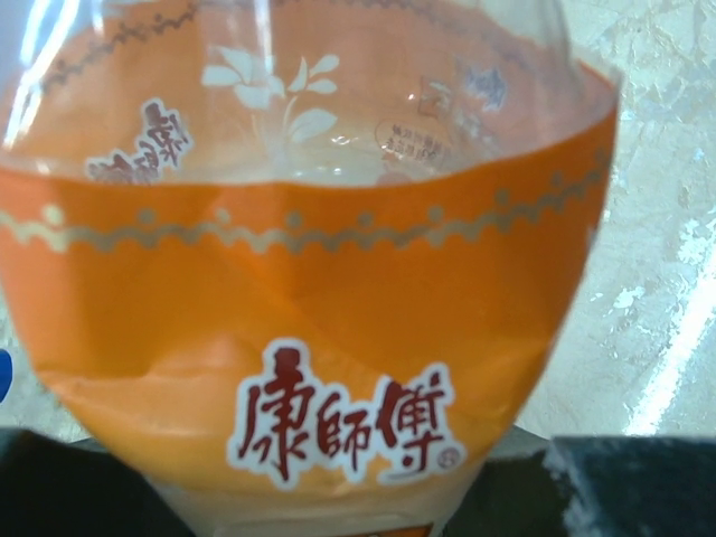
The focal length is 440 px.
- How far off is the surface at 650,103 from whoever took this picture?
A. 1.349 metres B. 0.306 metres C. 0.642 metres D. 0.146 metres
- B.
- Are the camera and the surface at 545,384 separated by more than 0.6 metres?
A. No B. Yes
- A.
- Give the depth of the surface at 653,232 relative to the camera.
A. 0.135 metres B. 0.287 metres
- B.
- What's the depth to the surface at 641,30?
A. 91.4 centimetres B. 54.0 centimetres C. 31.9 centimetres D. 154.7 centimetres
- C.
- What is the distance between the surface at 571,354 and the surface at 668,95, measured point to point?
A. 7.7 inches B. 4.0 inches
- A.
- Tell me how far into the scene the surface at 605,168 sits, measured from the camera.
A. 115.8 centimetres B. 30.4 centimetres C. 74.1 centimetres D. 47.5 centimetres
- B.
